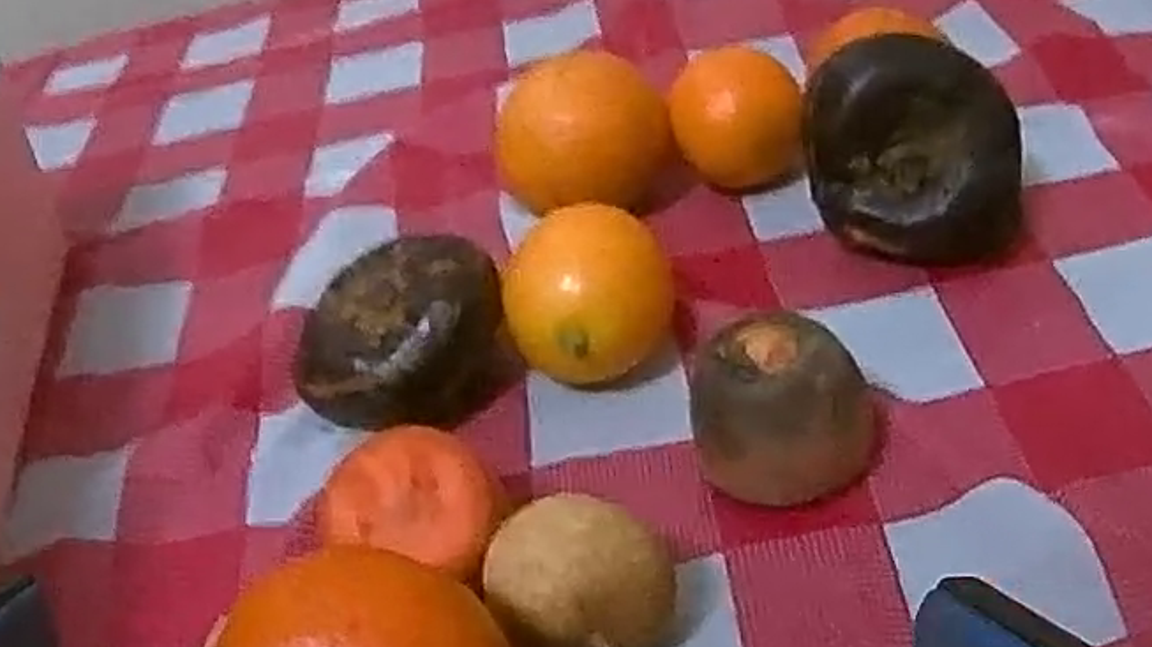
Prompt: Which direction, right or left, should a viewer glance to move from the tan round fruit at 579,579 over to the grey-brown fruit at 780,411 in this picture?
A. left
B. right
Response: B

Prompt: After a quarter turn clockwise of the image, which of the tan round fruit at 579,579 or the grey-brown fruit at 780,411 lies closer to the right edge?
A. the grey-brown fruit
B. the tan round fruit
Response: A

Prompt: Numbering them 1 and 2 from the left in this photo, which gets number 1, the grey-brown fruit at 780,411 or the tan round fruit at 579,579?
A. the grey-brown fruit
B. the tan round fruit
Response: B

